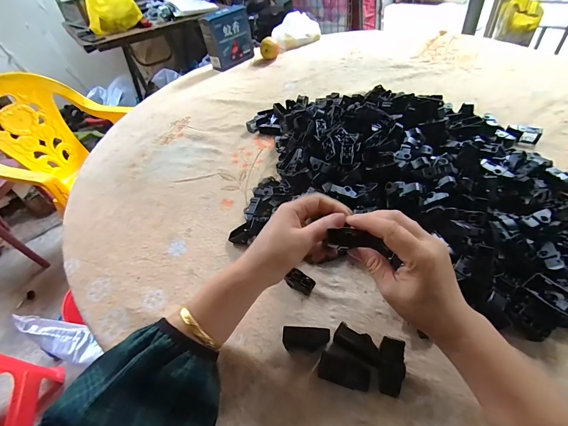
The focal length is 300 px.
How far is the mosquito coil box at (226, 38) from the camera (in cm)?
90.9
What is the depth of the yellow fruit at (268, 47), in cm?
93.2
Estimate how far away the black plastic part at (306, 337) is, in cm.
31.9
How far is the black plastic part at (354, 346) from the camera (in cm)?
30.7
